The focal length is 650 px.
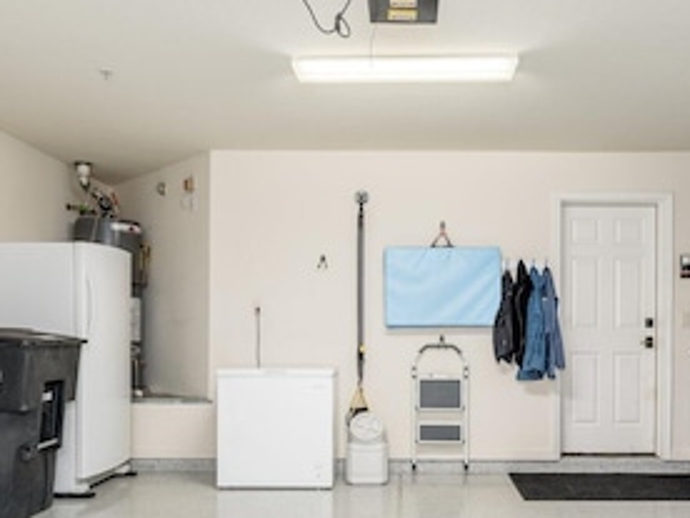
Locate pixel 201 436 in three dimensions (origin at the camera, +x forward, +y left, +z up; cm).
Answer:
(492, 107, -138)

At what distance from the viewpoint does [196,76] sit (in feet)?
12.4

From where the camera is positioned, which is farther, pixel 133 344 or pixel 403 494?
pixel 133 344

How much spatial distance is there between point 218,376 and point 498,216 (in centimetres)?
244

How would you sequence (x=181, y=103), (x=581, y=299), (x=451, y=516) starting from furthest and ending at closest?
(x=581, y=299) → (x=181, y=103) → (x=451, y=516)

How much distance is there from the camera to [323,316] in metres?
5.09

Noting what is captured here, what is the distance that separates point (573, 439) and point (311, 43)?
356cm

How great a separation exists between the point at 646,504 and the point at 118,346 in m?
3.64

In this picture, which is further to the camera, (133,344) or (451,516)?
(133,344)

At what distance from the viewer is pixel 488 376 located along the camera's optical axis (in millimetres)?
4925

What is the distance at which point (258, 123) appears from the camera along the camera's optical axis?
4.60m

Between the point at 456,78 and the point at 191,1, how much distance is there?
1.36 meters

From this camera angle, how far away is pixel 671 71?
352 cm

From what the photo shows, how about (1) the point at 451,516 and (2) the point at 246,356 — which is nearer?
(1) the point at 451,516

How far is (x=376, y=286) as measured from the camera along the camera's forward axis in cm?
507

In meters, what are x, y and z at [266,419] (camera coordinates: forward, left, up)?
(4.39, 0.52, -1.12)

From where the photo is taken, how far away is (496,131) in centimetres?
460

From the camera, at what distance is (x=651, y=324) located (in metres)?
4.98

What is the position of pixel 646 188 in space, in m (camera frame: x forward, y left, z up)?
(5.03, -2.40, 0.52)

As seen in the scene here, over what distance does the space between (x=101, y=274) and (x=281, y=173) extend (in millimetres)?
1560

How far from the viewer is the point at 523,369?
4727 millimetres

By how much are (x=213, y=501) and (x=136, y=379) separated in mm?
1796

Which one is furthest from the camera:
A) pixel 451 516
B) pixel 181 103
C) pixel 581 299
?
pixel 581 299
